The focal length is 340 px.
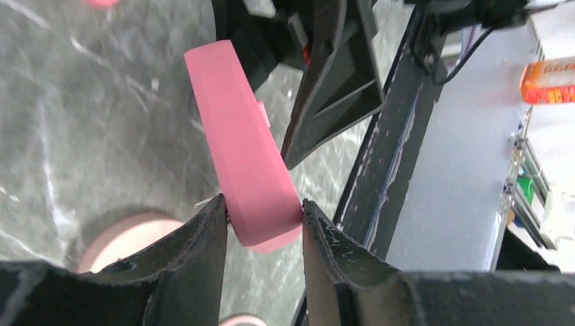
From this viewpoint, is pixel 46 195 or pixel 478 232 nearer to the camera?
pixel 46 195

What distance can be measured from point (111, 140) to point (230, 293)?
181mm

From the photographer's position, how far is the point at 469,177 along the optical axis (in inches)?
26.23

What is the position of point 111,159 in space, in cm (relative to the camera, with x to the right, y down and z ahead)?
(-13.4, -0.3, 25.4)

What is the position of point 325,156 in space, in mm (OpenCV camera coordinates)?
(45, -7, 404)

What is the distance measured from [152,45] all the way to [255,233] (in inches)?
7.96

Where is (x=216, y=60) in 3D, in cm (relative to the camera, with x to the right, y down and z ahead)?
(-4.1, -5.9, 19.7)

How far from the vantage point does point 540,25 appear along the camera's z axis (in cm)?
90.1

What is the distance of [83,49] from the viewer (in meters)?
0.239

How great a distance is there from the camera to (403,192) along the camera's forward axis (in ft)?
1.673

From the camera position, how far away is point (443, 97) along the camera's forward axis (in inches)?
22.71

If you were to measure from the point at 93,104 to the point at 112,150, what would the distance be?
0.119 ft

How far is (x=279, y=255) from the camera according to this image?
0.367m

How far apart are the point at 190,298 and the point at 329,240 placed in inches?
1.58

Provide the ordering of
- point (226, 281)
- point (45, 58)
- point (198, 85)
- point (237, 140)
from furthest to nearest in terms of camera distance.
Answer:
point (226, 281), point (45, 58), point (198, 85), point (237, 140)

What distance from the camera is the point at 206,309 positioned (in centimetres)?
9.8

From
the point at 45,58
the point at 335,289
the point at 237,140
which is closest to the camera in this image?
the point at 335,289

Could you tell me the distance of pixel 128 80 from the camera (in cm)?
25.9

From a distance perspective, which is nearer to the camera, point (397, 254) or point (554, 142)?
point (397, 254)

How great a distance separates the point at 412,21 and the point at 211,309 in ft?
1.696

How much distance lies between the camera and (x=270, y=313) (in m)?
0.365

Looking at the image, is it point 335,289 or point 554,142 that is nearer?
point 335,289

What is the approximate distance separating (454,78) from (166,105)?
0.516 m
